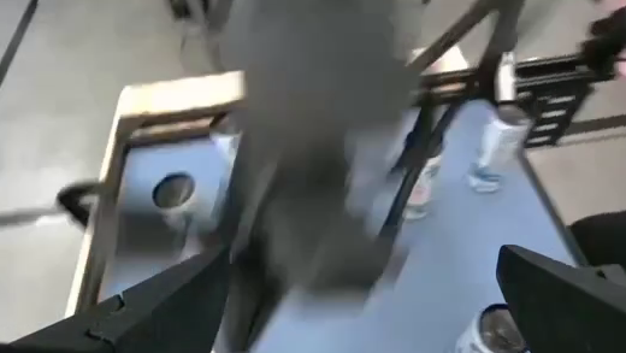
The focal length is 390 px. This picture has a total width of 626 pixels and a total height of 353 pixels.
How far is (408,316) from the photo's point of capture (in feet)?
1.812

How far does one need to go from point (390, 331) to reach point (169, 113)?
1.959ft

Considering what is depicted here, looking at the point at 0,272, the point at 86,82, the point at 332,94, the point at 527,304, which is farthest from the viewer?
the point at 86,82

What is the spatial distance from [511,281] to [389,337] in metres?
0.483

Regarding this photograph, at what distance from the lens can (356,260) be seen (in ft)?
0.682

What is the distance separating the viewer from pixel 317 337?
0.542 meters

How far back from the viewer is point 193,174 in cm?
73.6

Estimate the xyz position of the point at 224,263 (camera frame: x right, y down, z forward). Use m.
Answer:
(-0.024, 0.023, 0.104)

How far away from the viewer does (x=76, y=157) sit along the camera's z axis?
6.082 ft

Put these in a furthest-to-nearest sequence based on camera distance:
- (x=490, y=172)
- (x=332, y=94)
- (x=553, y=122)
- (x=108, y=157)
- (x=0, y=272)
1. (x=0, y=272)
2. (x=553, y=122)
3. (x=108, y=157)
4. (x=490, y=172)
5. (x=332, y=94)

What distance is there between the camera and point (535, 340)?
0.286ft

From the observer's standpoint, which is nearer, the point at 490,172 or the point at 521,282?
the point at 521,282

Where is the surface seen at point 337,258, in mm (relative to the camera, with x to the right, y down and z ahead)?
(13, 43, 202)

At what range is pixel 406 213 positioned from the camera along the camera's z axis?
644mm

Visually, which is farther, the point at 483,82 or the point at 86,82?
the point at 86,82

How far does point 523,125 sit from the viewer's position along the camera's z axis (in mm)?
546

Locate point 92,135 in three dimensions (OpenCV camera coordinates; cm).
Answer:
(-107.1, -19.7, 193.7)

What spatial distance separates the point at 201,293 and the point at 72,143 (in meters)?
2.147

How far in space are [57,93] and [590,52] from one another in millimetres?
2404

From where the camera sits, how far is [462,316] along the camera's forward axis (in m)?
0.545

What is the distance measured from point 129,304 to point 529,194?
2.402 feet

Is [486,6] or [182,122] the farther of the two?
[182,122]

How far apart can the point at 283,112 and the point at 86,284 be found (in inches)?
23.22
